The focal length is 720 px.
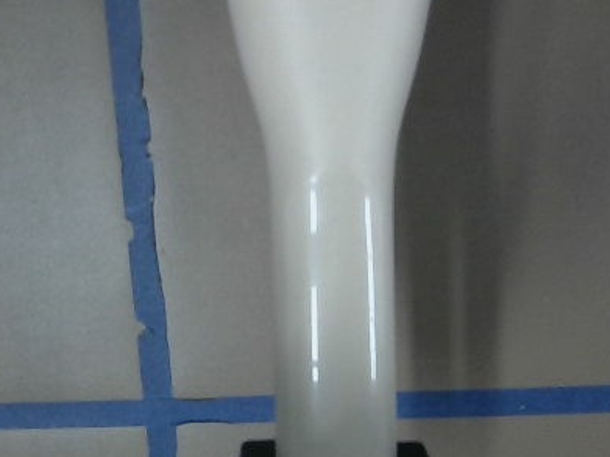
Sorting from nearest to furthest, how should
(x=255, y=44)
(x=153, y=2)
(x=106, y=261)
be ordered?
1. (x=255, y=44)
2. (x=153, y=2)
3. (x=106, y=261)

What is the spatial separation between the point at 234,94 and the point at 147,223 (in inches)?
1.89

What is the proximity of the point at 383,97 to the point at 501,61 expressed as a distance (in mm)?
93

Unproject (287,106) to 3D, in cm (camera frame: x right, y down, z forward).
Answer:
(-0.3, -2.2, 13.1)

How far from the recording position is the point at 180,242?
0.223 m

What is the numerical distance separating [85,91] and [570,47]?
0.141m

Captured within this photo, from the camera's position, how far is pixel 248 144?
0.215 meters

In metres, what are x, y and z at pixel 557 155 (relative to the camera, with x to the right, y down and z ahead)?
(0.075, -0.022, 0.219)

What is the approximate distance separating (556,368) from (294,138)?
0.489 ft

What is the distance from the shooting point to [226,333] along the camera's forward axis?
231mm

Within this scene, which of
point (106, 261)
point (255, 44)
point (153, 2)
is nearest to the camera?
point (255, 44)

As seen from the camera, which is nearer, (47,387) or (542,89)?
(542,89)

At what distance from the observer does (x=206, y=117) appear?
212 mm

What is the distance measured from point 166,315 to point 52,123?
68mm

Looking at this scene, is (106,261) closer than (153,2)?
No

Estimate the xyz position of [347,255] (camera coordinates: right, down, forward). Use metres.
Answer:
(0.008, 0.005, 0.131)

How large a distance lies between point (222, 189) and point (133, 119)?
0.033 meters

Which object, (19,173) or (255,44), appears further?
(19,173)

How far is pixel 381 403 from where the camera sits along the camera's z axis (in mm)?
135

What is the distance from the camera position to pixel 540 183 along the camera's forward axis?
0.221m

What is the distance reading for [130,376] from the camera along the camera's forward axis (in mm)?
235

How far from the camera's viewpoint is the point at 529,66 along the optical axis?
0.211 metres

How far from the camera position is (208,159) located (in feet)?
0.708
